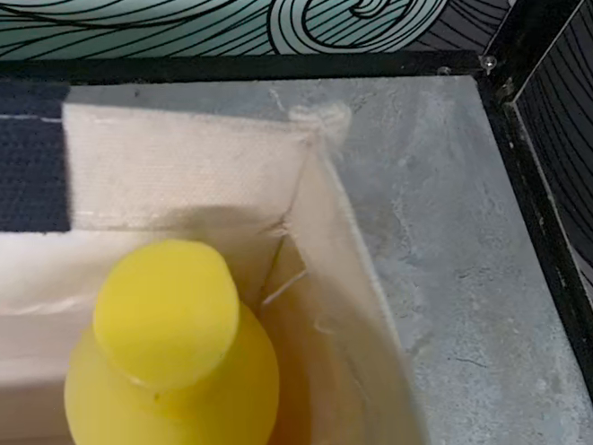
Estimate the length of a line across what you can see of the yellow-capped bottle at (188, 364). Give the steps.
Actual span ≈ 4.8 cm
Endpoints: (71, 432), (259, 324)
Apparent span = √((259 - 71)² + (432 - 324)²) = 217 px
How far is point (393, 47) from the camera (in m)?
0.514
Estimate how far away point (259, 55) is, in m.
0.503
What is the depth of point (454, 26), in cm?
50.0
